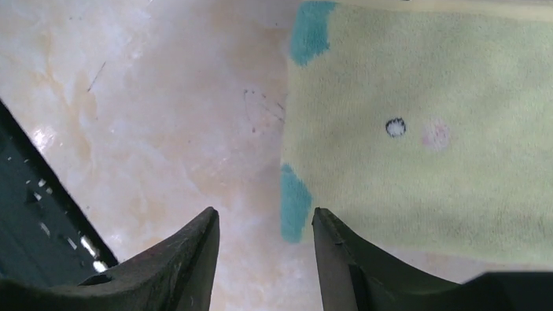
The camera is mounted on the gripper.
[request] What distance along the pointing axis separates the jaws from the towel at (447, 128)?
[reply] 4.0 cm
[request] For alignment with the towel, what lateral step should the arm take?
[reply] 8.7 cm to the right
